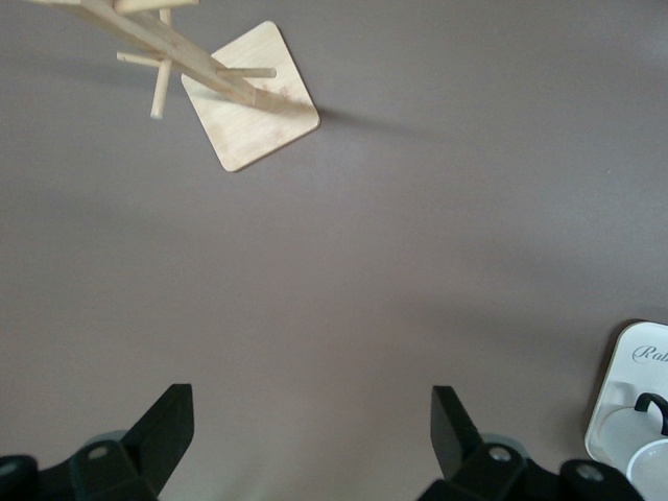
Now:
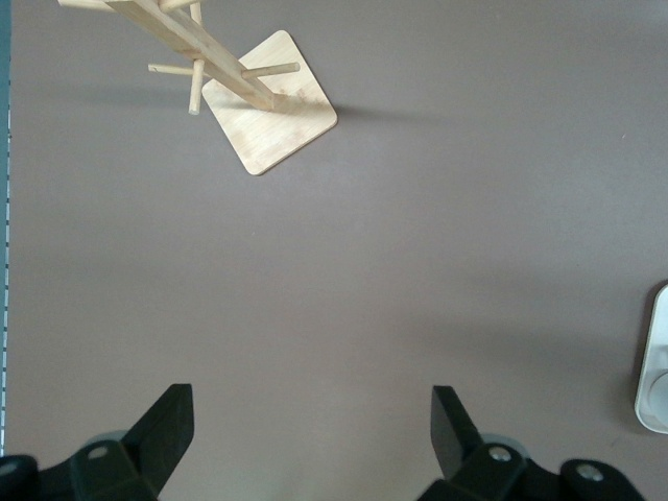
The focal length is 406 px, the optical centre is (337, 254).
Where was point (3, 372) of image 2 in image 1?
out of view
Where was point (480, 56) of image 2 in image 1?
[473, 72]
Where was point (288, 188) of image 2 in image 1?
[264, 188]
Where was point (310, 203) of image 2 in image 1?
[285, 205]
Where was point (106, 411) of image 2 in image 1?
[66, 393]
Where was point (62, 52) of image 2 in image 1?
[33, 17]
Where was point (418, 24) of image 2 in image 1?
[412, 30]
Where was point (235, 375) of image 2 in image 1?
[197, 370]
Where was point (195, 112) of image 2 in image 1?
[157, 116]
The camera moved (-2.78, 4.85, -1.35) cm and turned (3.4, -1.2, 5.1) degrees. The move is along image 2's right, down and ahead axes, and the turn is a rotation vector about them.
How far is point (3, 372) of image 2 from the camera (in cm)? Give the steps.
In image 1: out of view, so can't triangulate
Depth ≈ 73.7 cm
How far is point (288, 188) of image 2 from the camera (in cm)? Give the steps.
In image 1: (264, 188)
Lens distortion: small
Corrected for the turn = (264, 188) rotated by (-3.4, 1.2, -5.1) degrees = (269, 219)
Shift in y = 219 - 188 = 31 px
Pixels from centre = 219 - 254 = -35 px
Depth = (focal length · move down - pixels from centre · move ahead) / shift = (406 · 4.85 - (-35) · (-1.35)) / 31 = (1969.1 - 47.25) / 31 = 1921.85 / 31 = 62.0 cm
